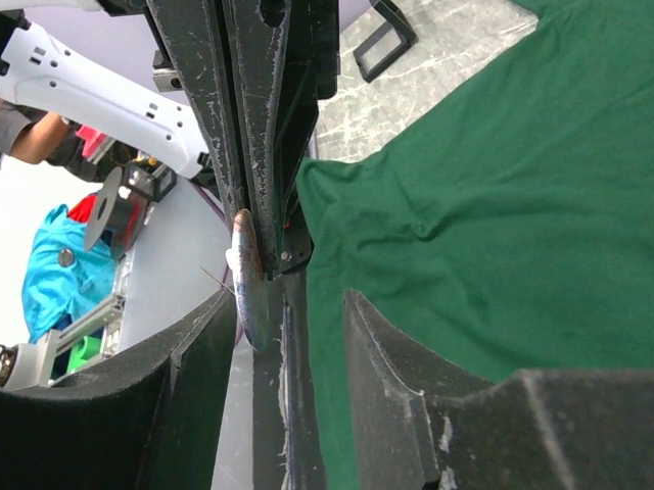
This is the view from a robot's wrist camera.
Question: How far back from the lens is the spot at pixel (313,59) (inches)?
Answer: Roughly 6.7 in

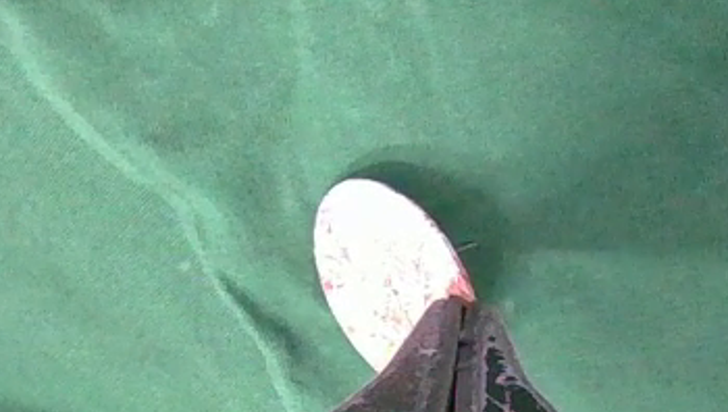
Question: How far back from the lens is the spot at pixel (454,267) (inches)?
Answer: Roughly 6.3 in

